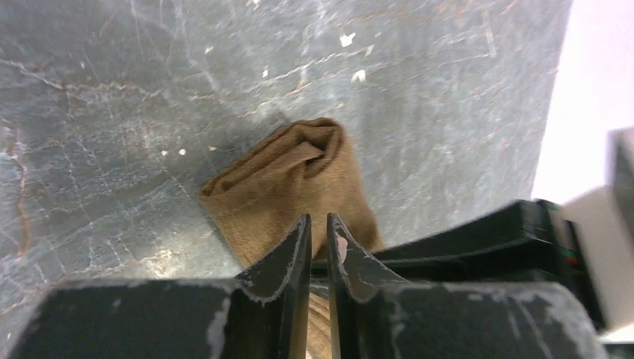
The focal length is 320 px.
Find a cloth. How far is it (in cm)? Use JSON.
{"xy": [294, 179], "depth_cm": 15.8}
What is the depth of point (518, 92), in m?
0.456
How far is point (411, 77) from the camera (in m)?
0.252
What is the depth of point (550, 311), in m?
0.032
